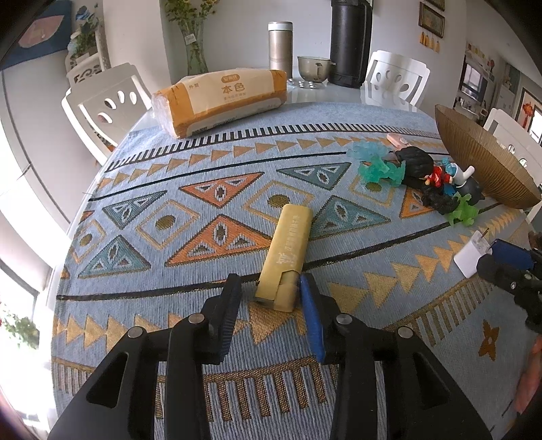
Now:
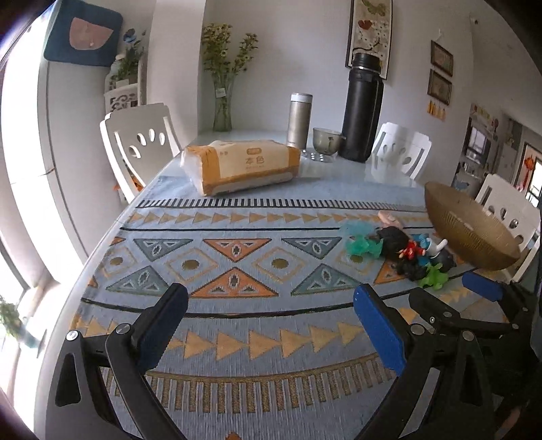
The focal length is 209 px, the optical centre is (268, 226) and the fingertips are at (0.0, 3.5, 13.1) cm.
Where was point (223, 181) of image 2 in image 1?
[198, 117]
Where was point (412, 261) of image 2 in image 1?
[439, 190]
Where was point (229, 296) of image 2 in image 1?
[217, 255]
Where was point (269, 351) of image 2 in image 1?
[279, 329]
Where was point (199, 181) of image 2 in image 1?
[169, 123]
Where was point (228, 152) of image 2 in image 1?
[198, 83]
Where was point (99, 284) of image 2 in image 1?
[71, 273]
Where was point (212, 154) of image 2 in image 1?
[180, 90]
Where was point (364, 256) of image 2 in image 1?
[383, 184]
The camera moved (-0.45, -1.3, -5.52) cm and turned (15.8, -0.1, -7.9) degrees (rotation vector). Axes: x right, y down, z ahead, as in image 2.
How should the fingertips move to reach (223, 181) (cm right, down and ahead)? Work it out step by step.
Match in image 1: (198, 117)
Lens distortion: too large to triangulate
Estimated depth ≈ 32.5 cm
Right of the camera ≈ -7.2 cm
Down from the camera ≈ -7.1 cm
Offset = (right, down, depth) - fingertips = (-7.2, -7.1, 32.5) - (0.0, 3.5, 13.1) = (-7.2, -10.6, 19.4) cm
Between the fingers? no
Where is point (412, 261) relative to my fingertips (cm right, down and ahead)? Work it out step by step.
Match in image 1: (439, 190)
Lens distortion: too large to triangulate
Estimated depth ≈ 21.6 cm
Right of the camera ≈ 18.2 cm
Down from the camera ≈ 4.5 cm
Offset = (right, down, depth) - fingertips = (18.2, 4.5, 21.6) - (0.0, 3.5, 13.1) = (18.2, 1.0, 8.5) cm
Between the fingers? no
